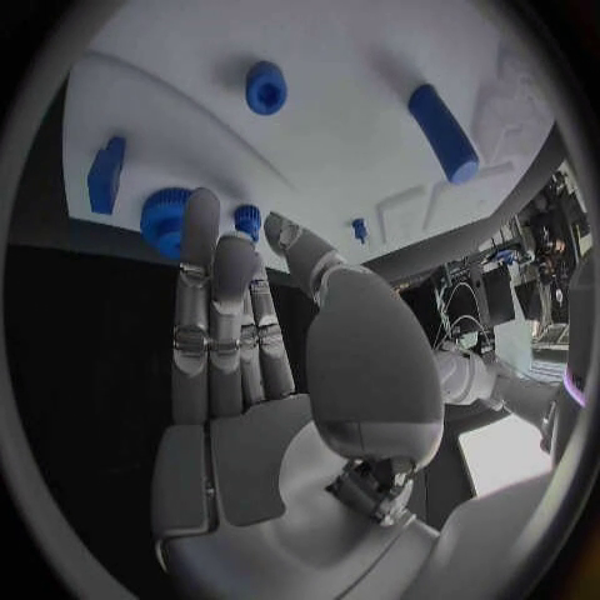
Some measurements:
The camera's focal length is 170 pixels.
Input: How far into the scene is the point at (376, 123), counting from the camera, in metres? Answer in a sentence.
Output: Measured from the camera, the point at (376, 123) is 0.067 m away.
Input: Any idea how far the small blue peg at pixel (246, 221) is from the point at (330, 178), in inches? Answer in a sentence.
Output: In the real scene, the small blue peg at pixel (246, 221) and the point at (330, 178) are separated by 2.6 in, point to point.
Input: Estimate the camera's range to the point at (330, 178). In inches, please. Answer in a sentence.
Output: The depth of the point at (330, 178) is 4.1 in.
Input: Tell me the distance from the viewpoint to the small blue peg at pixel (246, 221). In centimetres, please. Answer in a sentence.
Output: The estimated depth of the small blue peg at pixel (246, 221) from the camera is 11.6 cm.
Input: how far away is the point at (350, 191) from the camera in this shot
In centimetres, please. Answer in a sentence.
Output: From the lens, the point at (350, 191) is about 12.6 cm away.
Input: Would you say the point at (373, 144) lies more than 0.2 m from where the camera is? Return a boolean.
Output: False
